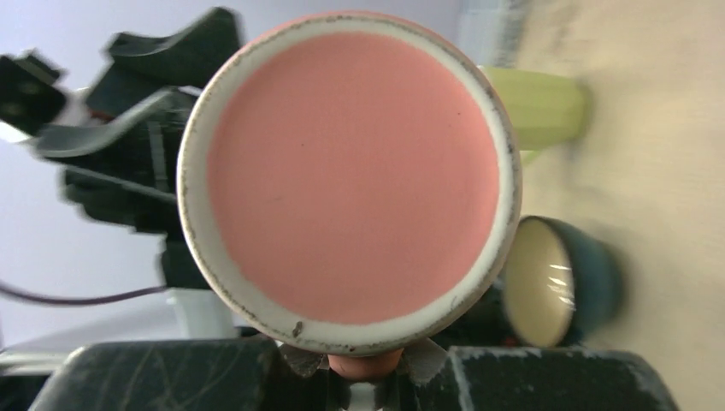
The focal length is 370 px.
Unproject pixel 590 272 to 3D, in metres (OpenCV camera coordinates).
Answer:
(0.176, 0.050, 0.292)

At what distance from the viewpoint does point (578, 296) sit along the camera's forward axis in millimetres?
288

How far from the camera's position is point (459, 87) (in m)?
0.070

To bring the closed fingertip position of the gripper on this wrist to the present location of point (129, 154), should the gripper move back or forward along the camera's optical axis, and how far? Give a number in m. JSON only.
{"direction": "forward", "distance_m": 0.076}

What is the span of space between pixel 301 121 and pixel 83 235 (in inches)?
33.43

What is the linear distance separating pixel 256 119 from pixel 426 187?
1.33 inches

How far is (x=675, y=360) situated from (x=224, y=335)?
0.439 m

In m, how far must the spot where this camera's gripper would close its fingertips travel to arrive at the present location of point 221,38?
0.174

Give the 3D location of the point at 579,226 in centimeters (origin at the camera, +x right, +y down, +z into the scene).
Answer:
(21.3, 1.7, 37.4)

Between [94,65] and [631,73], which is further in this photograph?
[94,65]

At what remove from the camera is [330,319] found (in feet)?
0.218

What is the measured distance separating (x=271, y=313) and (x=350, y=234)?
0.020 meters

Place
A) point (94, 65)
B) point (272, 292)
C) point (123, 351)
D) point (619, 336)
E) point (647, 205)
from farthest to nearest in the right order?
point (94, 65) → point (619, 336) → point (647, 205) → point (272, 292) → point (123, 351)

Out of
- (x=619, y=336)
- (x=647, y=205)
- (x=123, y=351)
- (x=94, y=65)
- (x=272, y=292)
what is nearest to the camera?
(x=123, y=351)

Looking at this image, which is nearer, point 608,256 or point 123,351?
point 123,351

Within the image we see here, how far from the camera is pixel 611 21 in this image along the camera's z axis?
333 millimetres

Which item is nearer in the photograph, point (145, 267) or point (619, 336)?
point (619, 336)

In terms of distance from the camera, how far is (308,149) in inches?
2.67

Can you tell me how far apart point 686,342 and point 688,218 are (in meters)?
0.087

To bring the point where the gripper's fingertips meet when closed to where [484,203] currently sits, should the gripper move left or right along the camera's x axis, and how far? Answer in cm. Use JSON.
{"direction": "right", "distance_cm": 2.3}

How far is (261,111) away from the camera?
0.068 meters

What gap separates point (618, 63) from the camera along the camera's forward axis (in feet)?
1.064

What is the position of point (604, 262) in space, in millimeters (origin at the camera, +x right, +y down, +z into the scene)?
(196, 43, 305)

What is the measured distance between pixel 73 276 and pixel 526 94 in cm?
86.5

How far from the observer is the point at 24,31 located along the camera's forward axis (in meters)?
0.617

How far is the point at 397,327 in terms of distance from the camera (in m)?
0.067

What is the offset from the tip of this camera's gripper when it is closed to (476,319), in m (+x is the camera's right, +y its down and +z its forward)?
(0.145, 0.109, 0.345)
